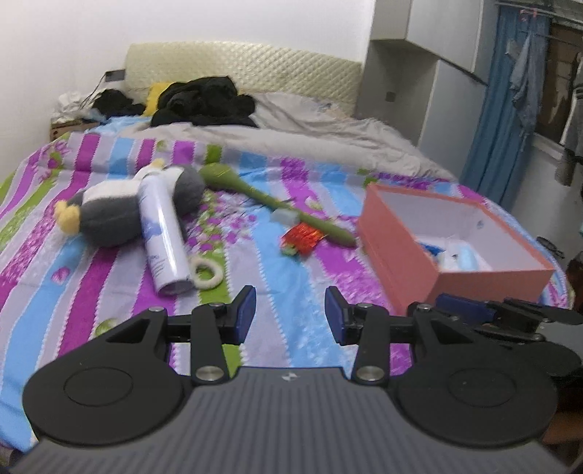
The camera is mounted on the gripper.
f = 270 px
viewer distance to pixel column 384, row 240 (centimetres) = 47
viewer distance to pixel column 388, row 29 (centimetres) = 157
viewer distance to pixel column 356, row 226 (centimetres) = 61
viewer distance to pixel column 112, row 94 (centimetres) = 141
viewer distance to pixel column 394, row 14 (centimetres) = 147
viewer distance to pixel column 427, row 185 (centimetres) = 88
